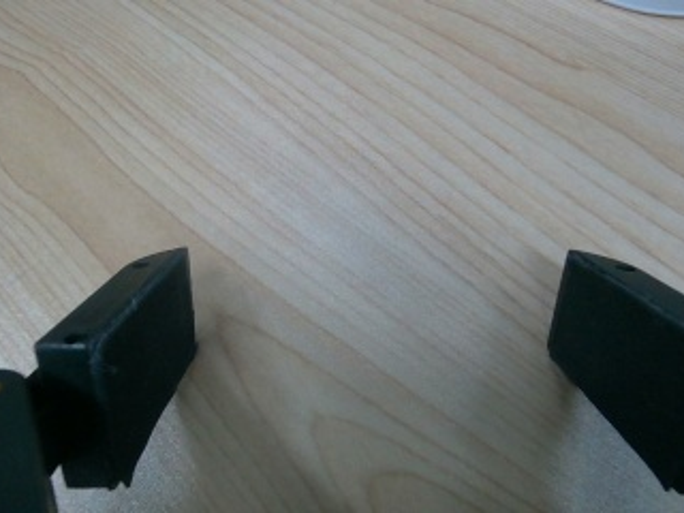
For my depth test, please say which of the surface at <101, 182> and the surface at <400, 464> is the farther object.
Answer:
surface at <101, 182>
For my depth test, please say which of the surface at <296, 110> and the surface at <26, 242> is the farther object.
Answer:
surface at <296, 110>
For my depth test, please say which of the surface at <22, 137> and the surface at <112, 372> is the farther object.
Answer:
surface at <22, 137>
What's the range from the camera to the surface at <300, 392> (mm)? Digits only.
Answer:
96
